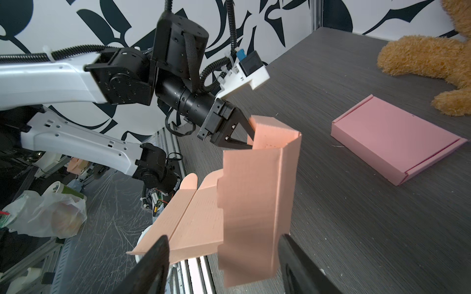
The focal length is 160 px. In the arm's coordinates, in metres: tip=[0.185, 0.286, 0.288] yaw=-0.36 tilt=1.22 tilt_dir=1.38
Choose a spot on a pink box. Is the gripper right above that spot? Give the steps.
Pink box: at (396, 141)
Spot straight below the gripper: (237, 250)
Offset right in the picture ≈ 0.238 m
Offset up in the picture ≈ 0.174 m
Picture right, in the arm's axes = (cos(yaw), sin(yaw)) = (cos(-0.36), sin(-0.36)) = (0.936, -0.352)
Picture up, in the arm's axes = (-sin(yaw), cos(yaw)) = (0.352, 0.936)
Move = offset right · picture right + offset up · picture up = 0.238 · (0.936, -0.352) + 0.174 · (0.352, 0.936) = (0.284, 0.079) m
Target = tip + move = (0.185, 0.286) + (0.284, 0.079) = (0.469, 0.365) m
Length of the move = √(0.284² + 0.079²) = 0.295 m
Lined up (within 0.02 m)? 0.295 ≥ 0.02, so no
